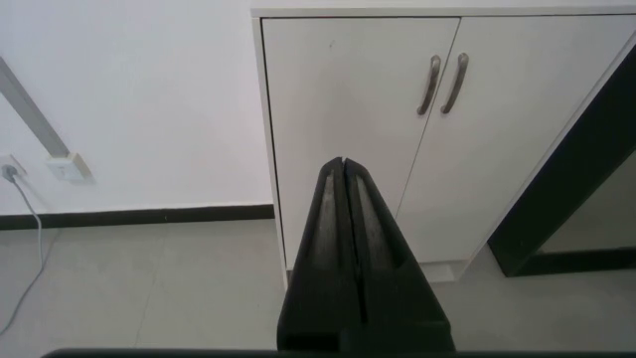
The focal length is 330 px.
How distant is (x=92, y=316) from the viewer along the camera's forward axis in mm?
853

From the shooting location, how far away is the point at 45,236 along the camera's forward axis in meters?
1.000

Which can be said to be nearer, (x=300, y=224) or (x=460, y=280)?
(x=300, y=224)

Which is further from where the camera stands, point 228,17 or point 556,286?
point 556,286

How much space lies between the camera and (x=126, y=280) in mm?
915

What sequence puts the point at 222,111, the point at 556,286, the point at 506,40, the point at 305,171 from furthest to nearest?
the point at 556,286, the point at 222,111, the point at 305,171, the point at 506,40

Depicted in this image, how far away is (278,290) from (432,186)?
1.729 ft

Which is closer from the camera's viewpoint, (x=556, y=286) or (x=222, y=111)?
(x=222, y=111)

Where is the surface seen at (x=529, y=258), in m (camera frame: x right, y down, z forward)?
(0.553, 0.200, 0.852)

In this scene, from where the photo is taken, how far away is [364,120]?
475 millimetres

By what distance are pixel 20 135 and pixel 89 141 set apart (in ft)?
0.496

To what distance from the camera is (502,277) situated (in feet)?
3.159

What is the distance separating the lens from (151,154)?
840mm

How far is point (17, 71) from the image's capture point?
2.179 ft

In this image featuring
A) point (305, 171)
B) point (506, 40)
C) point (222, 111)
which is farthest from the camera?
point (222, 111)

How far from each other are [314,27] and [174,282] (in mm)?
818

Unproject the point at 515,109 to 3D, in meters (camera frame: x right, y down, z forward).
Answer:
(0.300, -0.109, 0.495)

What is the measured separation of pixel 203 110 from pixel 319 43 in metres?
0.461

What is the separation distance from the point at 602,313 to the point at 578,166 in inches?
20.16

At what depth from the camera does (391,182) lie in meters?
0.590

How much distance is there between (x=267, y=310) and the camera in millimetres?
874

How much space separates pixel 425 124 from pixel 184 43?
1.600 ft

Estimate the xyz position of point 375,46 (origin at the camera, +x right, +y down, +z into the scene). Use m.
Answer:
(0.069, -0.162, 0.391)
